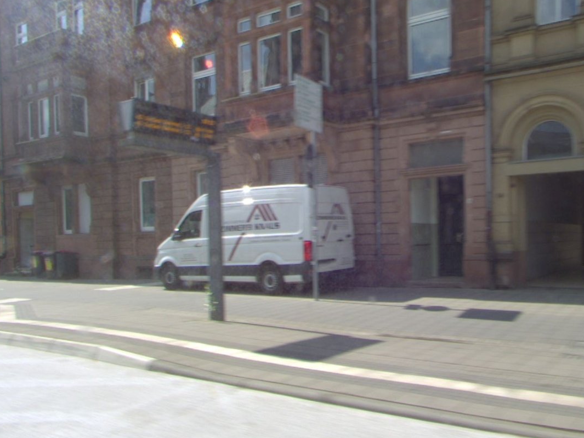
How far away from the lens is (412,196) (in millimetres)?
13880

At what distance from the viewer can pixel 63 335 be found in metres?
7.67

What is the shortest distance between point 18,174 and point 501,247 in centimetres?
2120

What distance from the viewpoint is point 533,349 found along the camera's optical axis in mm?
6394

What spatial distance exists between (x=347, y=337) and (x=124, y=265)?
48.3ft

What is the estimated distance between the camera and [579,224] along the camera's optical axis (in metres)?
20.1

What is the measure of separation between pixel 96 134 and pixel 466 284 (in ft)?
49.9

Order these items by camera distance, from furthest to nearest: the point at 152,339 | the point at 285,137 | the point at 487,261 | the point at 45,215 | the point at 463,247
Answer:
the point at 45,215 > the point at 285,137 > the point at 463,247 > the point at 487,261 > the point at 152,339

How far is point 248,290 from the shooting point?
14008 millimetres

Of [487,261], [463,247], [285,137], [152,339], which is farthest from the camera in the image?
[285,137]

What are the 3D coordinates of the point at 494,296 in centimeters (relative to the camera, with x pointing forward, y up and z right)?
(1089, -157, 427)

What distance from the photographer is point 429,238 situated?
48.1 feet

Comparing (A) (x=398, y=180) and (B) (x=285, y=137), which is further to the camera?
(B) (x=285, y=137)

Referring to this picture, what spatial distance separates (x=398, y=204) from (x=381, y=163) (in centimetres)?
115

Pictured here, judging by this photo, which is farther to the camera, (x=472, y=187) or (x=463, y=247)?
(x=463, y=247)

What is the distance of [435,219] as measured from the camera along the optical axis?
14874mm

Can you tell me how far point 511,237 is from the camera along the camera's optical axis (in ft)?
39.4

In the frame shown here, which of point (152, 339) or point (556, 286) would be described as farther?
point (556, 286)

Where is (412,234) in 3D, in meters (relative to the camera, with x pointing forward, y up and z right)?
(13.68, -0.38, 3.13)

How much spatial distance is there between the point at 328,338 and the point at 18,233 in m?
22.1

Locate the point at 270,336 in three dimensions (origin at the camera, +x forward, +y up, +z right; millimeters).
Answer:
(7626, -1600, -286)

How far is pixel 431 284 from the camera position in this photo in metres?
13.0

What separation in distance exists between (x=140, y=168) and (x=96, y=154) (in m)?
2.43
